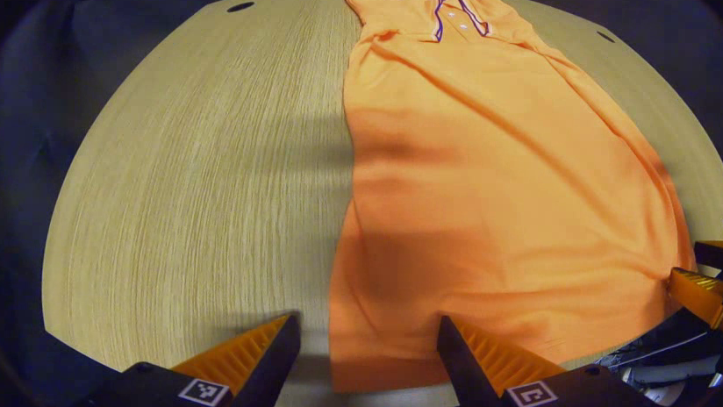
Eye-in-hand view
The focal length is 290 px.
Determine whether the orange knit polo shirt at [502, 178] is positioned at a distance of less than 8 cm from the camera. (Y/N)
N
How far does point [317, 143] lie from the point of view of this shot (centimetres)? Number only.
20.1
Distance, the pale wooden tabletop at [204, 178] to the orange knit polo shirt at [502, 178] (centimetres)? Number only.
21.9
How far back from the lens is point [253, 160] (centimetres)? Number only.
19.7
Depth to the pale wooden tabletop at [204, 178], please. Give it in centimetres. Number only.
19.3
